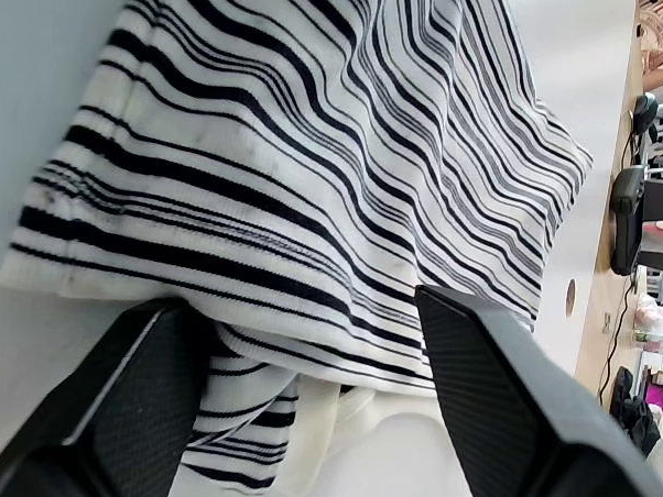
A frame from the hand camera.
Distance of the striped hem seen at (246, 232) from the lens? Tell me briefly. Depth: 7.7 centimetres.
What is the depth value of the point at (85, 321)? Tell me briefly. Around 7.4 centimetres.
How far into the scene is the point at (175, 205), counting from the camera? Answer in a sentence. It's about 7.4 centimetres away.
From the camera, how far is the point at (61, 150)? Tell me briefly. 7.0 centimetres.
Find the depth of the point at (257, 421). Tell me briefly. 8.7 centimetres.
